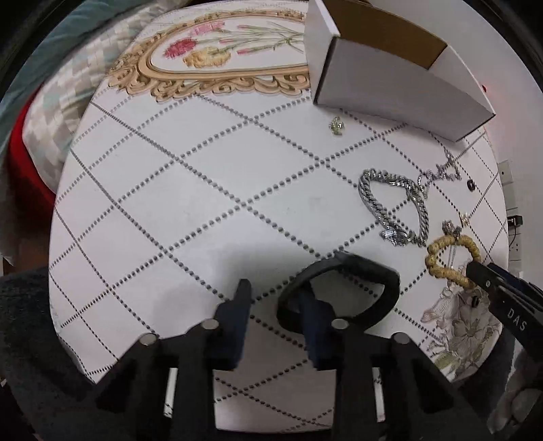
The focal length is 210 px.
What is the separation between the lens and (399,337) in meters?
0.066

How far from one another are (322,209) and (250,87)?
0.121 metres

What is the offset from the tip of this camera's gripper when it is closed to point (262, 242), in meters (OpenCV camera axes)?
(-0.006, -0.028, 0.001)

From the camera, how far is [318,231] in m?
0.134

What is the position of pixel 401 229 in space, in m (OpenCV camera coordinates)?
(0.095, -0.001, 0.134)

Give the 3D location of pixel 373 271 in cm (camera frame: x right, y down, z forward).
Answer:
(6.4, 2.6, 12.0)

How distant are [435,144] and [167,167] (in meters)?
0.245

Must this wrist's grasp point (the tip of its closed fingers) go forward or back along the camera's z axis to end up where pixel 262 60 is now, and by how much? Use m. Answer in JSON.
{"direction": "forward", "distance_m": 0.021}

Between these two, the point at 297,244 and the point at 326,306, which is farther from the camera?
the point at 297,244

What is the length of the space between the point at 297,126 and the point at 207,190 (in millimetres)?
81

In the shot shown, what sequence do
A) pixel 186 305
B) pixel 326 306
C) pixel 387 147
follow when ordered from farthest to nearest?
pixel 387 147
pixel 186 305
pixel 326 306

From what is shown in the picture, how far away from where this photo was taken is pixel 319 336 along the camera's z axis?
0.077 m

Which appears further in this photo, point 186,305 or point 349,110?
point 349,110

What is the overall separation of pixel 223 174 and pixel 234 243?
0.157 ft

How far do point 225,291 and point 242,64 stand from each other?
19.9 centimetres

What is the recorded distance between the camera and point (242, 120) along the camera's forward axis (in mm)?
142

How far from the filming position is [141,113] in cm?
14.1

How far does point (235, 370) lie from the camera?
119 millimetres

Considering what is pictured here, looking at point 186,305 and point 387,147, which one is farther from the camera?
point 387,147

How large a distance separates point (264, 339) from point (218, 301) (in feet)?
0.128

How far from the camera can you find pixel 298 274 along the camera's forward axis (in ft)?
0.423

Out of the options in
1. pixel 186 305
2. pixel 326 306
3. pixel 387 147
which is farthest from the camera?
pixel 387 147

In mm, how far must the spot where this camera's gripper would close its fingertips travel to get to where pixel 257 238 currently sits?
32

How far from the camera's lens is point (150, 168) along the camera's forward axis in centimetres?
13.5

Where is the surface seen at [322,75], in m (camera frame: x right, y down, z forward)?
(0.035, -0.109, 0.114)

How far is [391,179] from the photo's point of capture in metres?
0.139

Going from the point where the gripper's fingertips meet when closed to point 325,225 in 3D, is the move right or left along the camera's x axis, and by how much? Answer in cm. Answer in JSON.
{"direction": "right", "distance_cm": 3.4}
